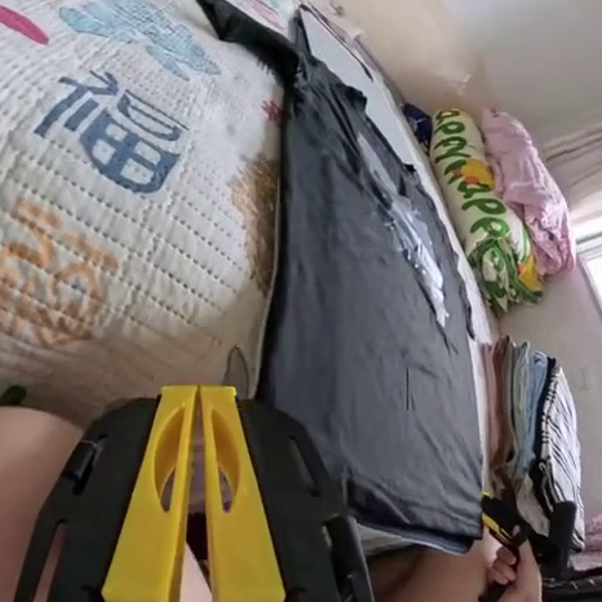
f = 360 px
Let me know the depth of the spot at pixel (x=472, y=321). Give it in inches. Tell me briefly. 42.2 inches, roughly.
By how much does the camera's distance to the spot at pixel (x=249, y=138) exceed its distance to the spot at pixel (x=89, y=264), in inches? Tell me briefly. Depth difference is 7.0 inches.
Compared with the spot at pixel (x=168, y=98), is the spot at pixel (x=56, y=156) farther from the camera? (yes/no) no
